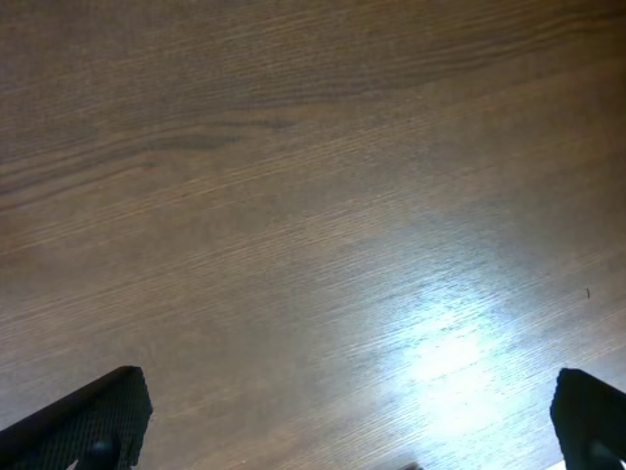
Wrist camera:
How far back from the lens is the surface at (107, 218)? Answer: 30.5 cm
What depth does the camera see the surface at (419, 270) at? Answer: 34.3 cm
Work out how far the surface at (335, 372) is from the camera's viewpoint. Answer: 34.5 cm
the camera and the surface at (570, 149) less than 70 cm apart? Reply YES or NO. Answer: YES
Is the camera more than 70 cm away from the surface at (261, 216)? Reply YES or NO. Answer: NO
From this vantage point, how far off is the surface at (420, 116)? Answer: 32.4 cm
